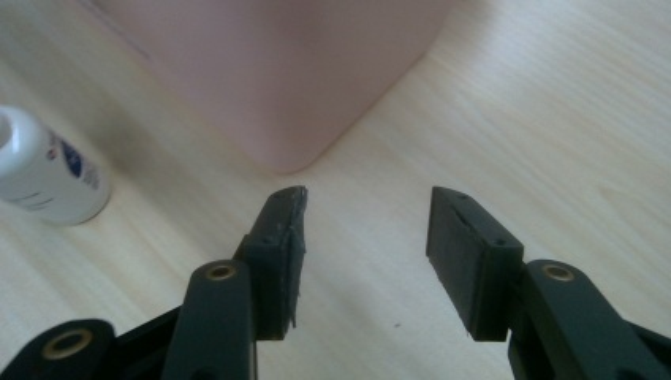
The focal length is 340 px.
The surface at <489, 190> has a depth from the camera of eighteen centimetres.
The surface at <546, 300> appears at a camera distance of six centimetres.
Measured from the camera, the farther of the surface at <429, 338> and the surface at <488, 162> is the surface at <488, 162>.
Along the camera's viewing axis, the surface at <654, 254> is eighteen centimetres out.
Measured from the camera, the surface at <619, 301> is seventeen centimetres away.
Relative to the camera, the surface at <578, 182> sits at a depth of nineteen centimetres.
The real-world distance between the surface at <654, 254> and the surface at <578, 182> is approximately five centimetres.
